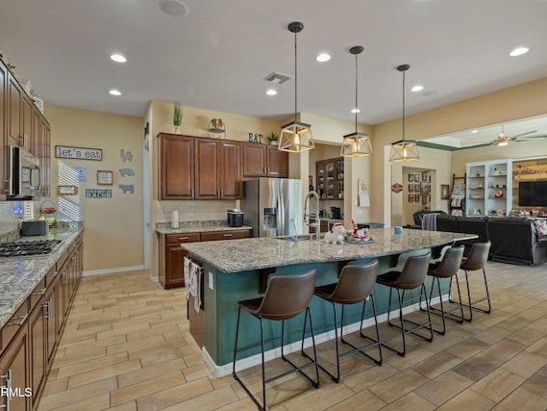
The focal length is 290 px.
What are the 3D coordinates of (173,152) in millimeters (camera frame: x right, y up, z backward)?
(-1597, 843, -4626)

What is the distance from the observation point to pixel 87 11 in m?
2.44

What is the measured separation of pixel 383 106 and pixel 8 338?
17.9 ft

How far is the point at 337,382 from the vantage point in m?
2.16

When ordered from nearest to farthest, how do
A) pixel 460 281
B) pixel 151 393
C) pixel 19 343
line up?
pixel 19 343 → pixel 151 393 → pixel 460 281

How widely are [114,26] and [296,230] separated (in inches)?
150

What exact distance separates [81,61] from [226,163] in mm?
2431

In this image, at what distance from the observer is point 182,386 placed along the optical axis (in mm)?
2125

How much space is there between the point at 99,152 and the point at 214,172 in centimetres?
212

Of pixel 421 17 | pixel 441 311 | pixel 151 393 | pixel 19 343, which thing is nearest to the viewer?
pixel 19 343

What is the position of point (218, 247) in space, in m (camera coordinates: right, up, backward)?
(-0.49, -0.38, -2.60)

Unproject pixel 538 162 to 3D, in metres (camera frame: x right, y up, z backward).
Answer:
(7.56, 1.23, -8.38)

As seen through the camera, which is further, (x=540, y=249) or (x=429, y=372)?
(x=540, y=249)

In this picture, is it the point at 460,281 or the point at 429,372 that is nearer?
the point at 429,372

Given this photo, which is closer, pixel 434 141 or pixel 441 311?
pixel 441 311

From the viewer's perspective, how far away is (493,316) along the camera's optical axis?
3.38 metres

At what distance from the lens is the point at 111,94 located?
431cm

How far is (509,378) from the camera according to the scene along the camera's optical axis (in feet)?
7.27

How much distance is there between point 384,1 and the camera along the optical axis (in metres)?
2.41

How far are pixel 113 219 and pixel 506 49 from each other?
242 inches

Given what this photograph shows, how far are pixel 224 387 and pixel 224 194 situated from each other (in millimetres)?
3383

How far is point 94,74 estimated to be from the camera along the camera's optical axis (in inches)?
143

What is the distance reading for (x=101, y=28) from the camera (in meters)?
2.69
